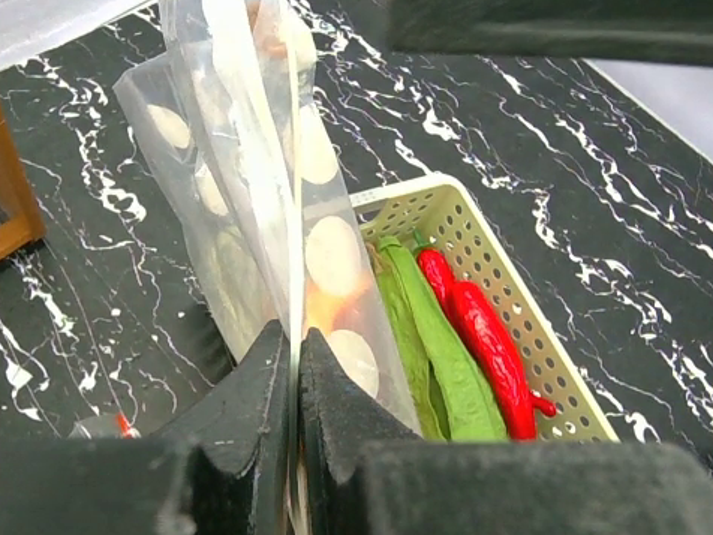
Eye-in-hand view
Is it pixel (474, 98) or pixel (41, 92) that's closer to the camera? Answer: pixel (41, 92)
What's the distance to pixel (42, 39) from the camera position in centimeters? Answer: 52.1 cm
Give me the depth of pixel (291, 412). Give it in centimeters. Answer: 11.7 cm
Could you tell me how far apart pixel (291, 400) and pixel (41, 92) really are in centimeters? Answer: 50.3 cm
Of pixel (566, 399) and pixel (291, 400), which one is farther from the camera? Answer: pixel (566, 399)
